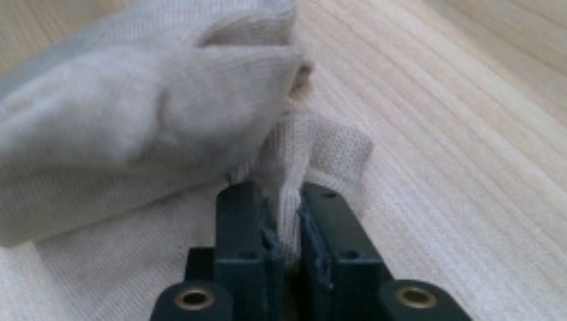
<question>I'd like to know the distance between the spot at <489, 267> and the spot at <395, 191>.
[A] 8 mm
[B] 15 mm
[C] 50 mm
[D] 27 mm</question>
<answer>[D] 27 mm</answer>
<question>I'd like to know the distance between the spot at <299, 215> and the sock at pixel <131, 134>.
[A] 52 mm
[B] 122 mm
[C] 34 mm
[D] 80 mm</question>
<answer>[C] 34 mm</answer>
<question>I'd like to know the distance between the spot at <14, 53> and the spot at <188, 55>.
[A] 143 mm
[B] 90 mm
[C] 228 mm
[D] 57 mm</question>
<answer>[B] 90 mm</answer>
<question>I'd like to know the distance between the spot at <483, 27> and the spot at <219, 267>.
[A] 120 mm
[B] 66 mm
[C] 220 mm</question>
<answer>[A] 120 mm</answer>
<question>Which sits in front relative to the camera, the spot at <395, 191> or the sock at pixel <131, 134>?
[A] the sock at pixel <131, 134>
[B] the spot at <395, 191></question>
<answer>[A] the sock at pixel <131, 134></answer>
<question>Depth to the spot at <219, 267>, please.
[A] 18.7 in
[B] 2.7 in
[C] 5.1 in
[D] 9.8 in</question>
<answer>[B] 2.7 in</answer>
